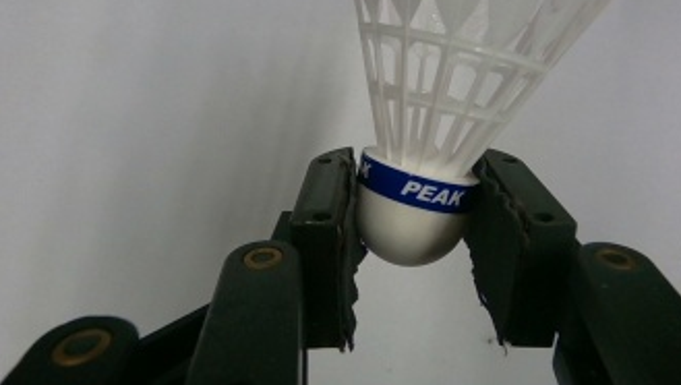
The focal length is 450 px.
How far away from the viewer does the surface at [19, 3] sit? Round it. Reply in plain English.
Roughly 22 cm.
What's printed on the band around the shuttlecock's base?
The word PEAK
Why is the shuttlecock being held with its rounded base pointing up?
It isn't; the rounded base is pointing down, with the skirt above it.
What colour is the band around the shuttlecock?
Dark blue
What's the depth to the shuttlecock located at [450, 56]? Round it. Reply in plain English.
Somewhere near 7 cm.
